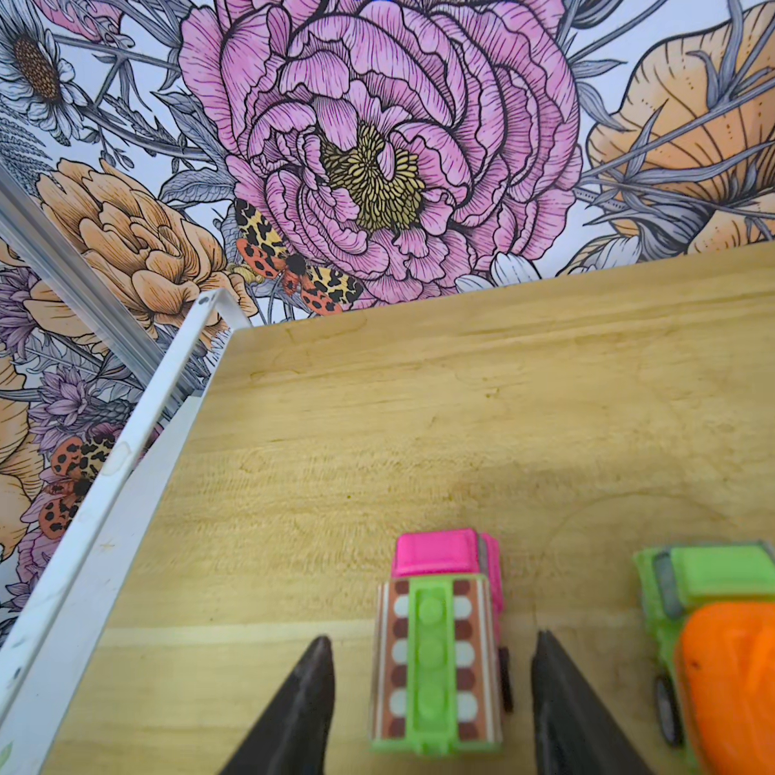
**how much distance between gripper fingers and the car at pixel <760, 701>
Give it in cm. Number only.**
6.0

